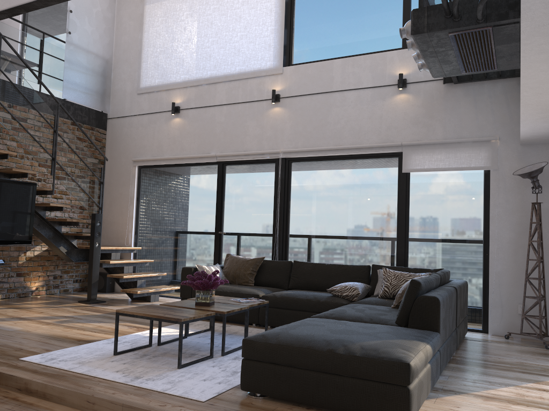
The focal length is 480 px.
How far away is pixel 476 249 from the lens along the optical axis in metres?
5.32

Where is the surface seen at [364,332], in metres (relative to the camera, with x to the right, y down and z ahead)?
(0.56, 0.75, 2.96)

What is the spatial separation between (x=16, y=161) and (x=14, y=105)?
1302 millimetres

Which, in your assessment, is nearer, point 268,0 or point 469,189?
point 469,189

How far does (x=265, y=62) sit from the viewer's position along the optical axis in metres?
6.63

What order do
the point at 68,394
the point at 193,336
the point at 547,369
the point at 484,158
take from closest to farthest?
the point at 68,394 → the point at 547,369 → the point at 193,336 → the point at 484,158

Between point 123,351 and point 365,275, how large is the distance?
2730 mm

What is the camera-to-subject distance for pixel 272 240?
6501mm

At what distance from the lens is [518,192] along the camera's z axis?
509 cm

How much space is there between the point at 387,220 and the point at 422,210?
427mm

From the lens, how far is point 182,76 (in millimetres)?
7295

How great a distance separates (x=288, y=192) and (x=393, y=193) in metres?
1.42

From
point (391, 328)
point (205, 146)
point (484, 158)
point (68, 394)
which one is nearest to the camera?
point (68, 394)

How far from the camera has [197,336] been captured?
4.45 metres

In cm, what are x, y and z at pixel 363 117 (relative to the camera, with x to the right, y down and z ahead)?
(111, -119, 593)

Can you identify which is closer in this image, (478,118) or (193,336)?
(193,336)

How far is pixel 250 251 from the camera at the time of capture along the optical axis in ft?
21.8

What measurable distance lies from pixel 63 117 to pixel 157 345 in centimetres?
466

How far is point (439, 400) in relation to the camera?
114 inches

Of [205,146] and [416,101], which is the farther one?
[205,146]

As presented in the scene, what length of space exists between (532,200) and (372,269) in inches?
71.8

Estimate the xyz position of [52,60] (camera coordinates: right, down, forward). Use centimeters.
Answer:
(-335, -229, 716)

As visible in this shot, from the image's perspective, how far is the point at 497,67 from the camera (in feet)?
13.2
